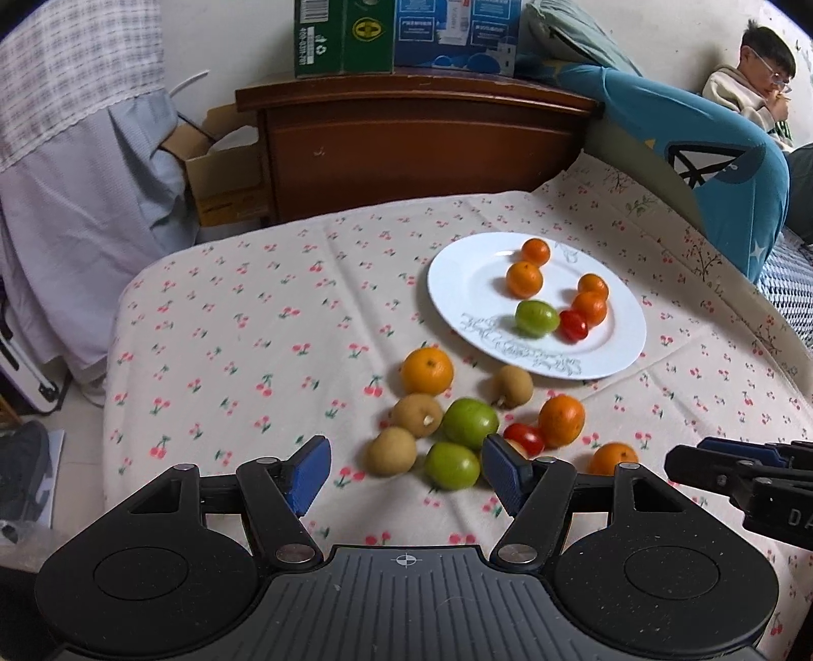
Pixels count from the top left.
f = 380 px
If a flashlight at the brown fruit seen at [393, 451] were aimed straight at the cherry tomato seen at [573, 326], which way across the photo would its beam point, left or right?
Answer:
right
Treating the picture as a map oriented with south at the top, which is further south: the cherry tomato seen at [573, 326] or the green fruit seen at [452, 466]?
Answer:
the cherry tomato
In a mirrored copy of this image, which would be further left, the cherry tomato seen at [573, 326] or the brown fruit seen at [393, 451]?
Answer:
the cherry tomato
